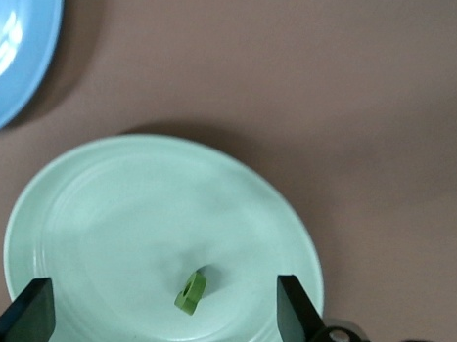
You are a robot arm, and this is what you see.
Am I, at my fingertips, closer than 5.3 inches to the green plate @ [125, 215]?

yes

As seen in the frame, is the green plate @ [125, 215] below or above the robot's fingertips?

above

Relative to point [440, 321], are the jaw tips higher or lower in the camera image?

higher

